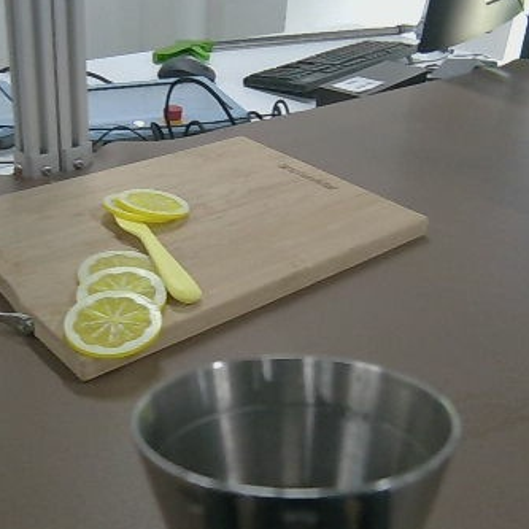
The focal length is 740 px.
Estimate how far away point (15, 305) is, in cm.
48.6
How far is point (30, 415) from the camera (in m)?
0.408
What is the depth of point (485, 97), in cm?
99.0
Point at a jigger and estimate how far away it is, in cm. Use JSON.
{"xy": [294, 467], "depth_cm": 14.0}
